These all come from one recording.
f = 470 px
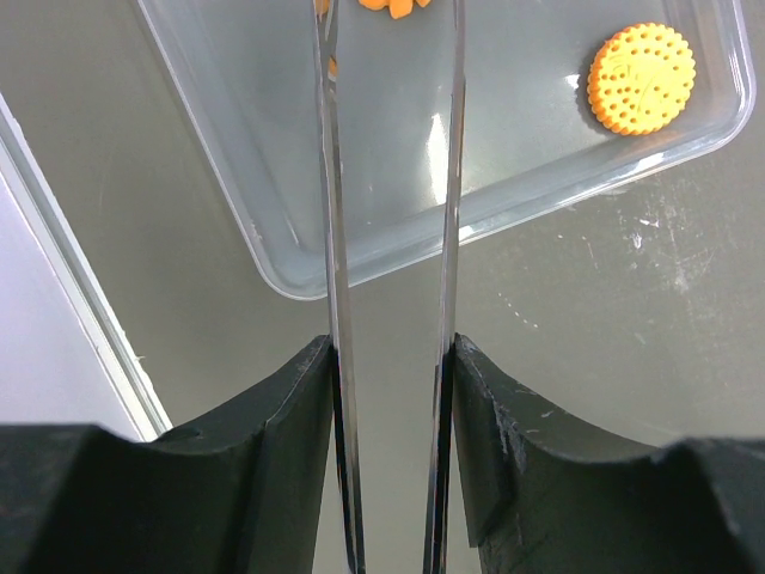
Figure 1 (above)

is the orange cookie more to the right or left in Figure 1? Right.
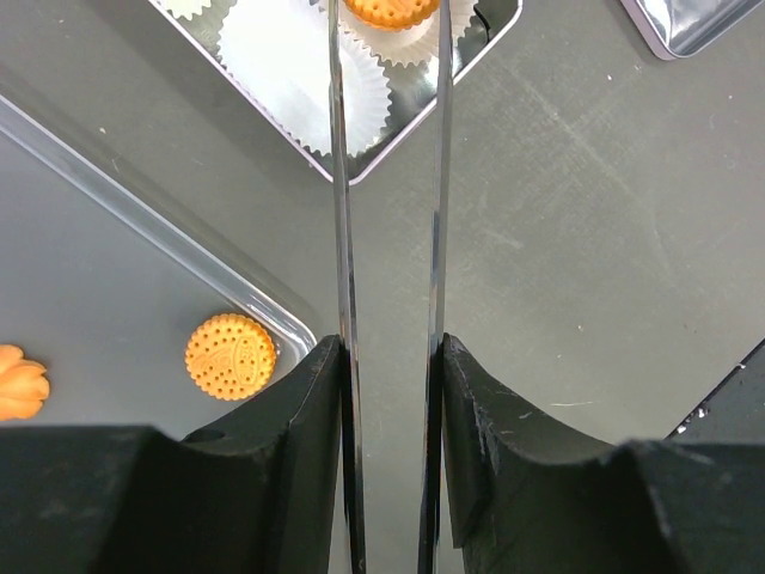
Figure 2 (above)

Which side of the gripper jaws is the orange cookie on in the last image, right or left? Left.
